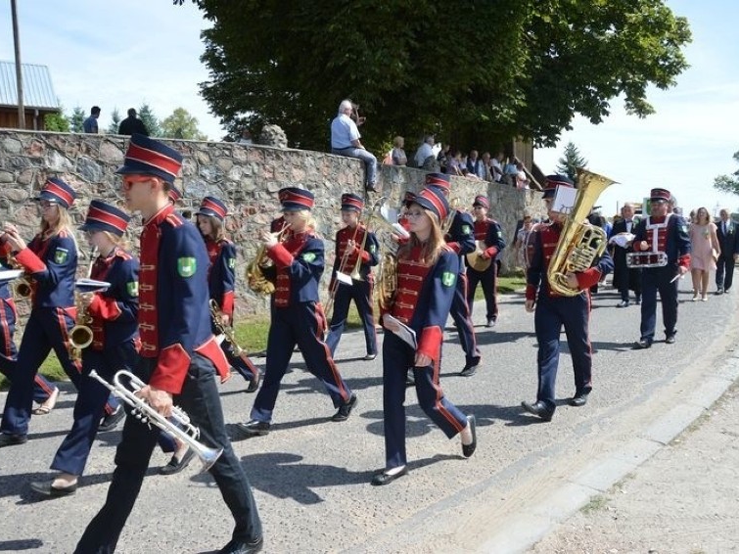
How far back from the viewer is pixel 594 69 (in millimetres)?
22473

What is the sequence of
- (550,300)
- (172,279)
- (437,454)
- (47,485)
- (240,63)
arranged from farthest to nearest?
(240,63)
(550,300)
(437,454)
(47,485)
(172,279)

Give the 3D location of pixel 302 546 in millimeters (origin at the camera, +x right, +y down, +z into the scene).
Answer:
(-356, 1440, 3937)

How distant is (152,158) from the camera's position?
348cm

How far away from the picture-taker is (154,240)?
352cm

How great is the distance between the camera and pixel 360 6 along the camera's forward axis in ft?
55.1

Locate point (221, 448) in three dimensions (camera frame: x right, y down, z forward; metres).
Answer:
(-0.72, 0.84, 3.60)

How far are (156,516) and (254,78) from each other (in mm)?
22899

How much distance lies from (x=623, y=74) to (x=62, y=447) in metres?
21.8

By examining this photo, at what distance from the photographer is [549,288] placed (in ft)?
22.1

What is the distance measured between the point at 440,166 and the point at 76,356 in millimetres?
13896

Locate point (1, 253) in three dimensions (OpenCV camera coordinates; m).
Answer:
(-3.18, -0.20, 6.34)

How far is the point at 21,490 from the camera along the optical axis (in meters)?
4.70

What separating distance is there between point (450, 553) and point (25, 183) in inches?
313

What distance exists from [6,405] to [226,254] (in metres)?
2.45

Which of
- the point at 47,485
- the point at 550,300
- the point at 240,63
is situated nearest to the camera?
the point at 47,485

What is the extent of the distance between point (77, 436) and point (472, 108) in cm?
1700

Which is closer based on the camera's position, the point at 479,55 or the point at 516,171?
the point at 479,55

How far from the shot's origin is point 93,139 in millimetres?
10011

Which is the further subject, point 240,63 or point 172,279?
point 240,63

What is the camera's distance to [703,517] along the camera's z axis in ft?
14.4

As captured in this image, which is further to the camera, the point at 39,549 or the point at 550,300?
the point at 550,300

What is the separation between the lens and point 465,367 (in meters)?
8.32
